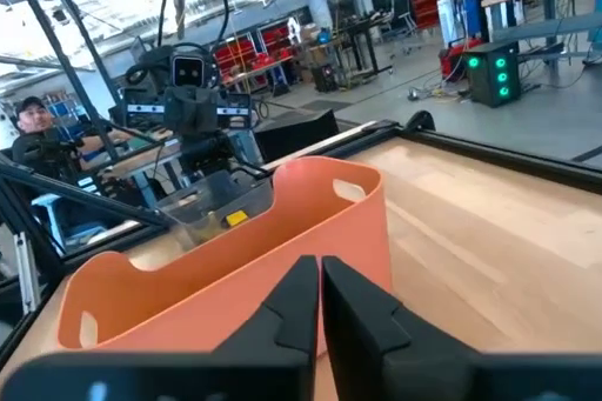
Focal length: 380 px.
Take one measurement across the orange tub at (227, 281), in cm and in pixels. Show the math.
Real span ≈ 25.2 cm
Opposite edges: (60, 320), (384, 210)
Span in the image = √((384 - 60)² + (320 - 210)²) = 342 px
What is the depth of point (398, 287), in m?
0.36
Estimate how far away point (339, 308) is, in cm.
8.0
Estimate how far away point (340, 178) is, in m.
0.39
